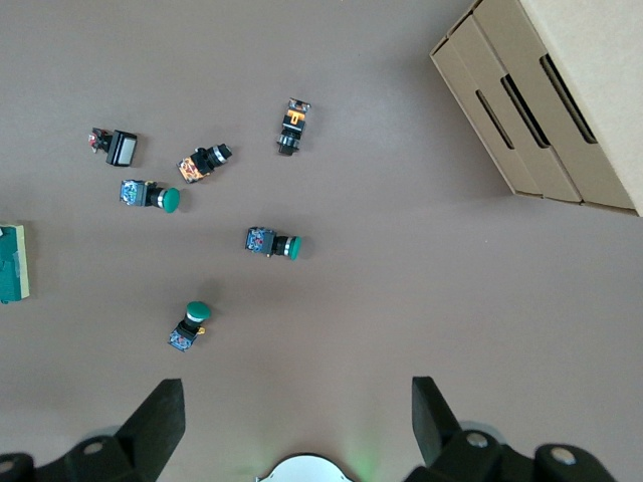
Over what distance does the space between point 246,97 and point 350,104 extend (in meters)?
0.152

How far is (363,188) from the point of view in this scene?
591mm

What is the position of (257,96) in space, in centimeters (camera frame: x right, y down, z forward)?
(-9.7, -21.3, 56.7)

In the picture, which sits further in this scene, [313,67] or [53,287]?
[53,287]

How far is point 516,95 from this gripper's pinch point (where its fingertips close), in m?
0.386

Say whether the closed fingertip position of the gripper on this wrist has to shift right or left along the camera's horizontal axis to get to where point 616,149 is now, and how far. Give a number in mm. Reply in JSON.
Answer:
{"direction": "right", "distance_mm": 260}

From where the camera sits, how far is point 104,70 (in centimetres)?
56.6

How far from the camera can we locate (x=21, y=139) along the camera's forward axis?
1.934 ft

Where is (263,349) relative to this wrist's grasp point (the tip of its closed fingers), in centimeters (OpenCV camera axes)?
(-9.0, 12.0, 48.7)

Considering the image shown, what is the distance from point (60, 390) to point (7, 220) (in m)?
0.304

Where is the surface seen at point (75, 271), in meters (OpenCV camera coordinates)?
(-0.406, 0.048, 0.631)

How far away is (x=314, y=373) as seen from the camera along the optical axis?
0.657 meters

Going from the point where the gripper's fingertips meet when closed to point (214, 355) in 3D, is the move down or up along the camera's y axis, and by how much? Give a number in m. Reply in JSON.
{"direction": "down", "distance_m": 0.132}

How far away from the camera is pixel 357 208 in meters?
0.598

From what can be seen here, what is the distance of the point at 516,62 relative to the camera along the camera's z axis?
367 millimetres

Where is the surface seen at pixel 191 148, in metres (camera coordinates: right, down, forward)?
(-0.200, -0.143, 0.585)

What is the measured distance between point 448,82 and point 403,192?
0.548 ft

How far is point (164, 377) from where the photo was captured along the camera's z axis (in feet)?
2.185

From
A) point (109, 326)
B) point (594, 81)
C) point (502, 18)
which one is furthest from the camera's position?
point (109, 326)

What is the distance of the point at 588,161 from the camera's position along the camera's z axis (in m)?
0.360

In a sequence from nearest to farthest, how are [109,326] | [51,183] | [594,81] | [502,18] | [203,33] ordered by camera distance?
[594,81], [502,18], [203,33], [51,183], [109,326]

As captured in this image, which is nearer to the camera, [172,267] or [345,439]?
[172,267]

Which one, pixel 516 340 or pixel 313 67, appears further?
pixel 516 340

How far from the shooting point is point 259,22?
54.6cm

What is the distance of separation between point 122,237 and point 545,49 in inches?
23.85

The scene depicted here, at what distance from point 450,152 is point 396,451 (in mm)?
520

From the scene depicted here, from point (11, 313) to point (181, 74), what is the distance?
493 millimetres
